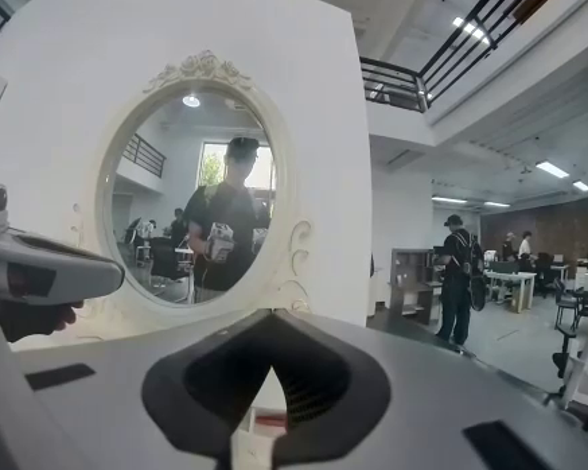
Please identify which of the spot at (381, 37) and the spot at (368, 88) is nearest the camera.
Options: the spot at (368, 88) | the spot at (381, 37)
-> the spot at (368, 88)
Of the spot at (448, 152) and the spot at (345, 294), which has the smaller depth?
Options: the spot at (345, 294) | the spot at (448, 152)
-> the spot at (345, 294)
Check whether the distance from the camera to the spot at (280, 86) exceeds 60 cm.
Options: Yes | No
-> No
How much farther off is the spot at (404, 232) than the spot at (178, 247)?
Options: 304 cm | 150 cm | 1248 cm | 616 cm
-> 304 cm
